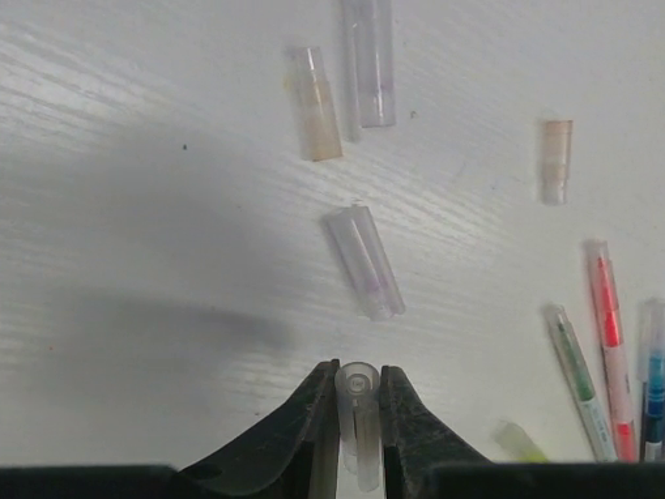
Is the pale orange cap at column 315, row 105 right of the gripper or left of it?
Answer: Left.
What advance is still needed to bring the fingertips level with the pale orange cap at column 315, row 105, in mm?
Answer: 72 mm ahead.
